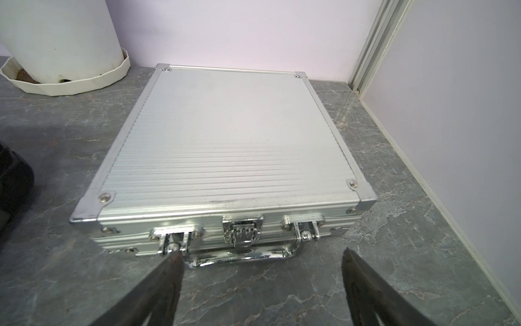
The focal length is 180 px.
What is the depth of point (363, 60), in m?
0.42
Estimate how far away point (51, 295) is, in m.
0.14
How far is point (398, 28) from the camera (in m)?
0.35
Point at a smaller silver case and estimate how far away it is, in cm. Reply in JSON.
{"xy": [225, 146], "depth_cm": 16.1}
